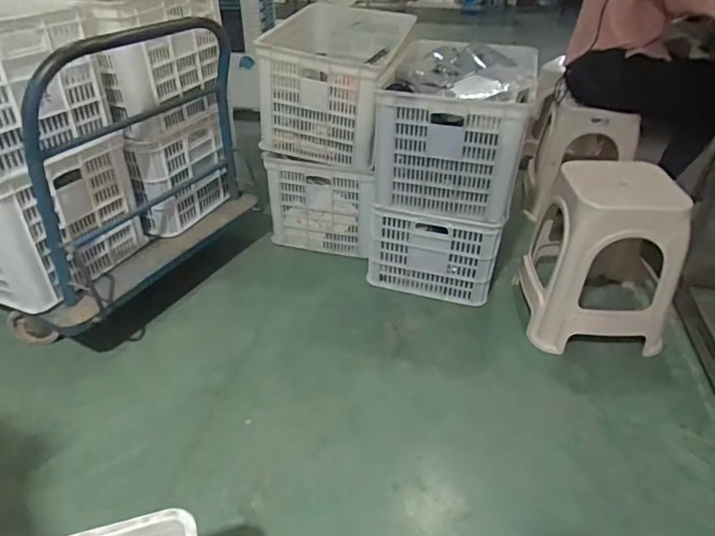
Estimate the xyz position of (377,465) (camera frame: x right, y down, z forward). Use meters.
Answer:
(0.049, 0.475, 1.259)

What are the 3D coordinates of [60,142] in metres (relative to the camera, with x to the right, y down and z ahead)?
(-0.688, -0.291, 1.212)

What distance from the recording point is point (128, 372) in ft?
4.634

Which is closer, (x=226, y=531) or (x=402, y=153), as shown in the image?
(x=226, y=531)

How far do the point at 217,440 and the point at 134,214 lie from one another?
665 mm

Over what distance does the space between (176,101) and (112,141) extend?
205mm

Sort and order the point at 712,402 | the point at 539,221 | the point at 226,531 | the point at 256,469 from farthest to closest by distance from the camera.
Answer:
the point at 539,221
the point at 712,402
the point at 256,469
the point at 226,531

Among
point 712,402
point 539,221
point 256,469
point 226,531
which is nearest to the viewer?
point 226,531

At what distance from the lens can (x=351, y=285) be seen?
167.2cm

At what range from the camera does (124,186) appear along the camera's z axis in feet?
4.627

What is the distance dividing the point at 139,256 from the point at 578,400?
1.265m

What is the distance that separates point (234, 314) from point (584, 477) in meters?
1.014

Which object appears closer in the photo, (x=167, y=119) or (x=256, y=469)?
(x=256, y=469)

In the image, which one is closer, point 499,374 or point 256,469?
point 256,469

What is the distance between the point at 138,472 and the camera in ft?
3.937

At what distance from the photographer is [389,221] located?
1.565 m

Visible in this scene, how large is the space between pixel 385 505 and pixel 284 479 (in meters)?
0.239

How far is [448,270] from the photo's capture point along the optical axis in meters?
1.607

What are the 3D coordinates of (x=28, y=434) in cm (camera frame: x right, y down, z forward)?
(-78.3, 39.7, 124.5)

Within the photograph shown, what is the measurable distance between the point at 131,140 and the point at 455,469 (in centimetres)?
116.6

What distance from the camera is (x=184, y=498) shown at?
1138 millimetres

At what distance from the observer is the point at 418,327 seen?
161.1 centimetres

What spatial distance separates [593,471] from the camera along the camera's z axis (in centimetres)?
121.4
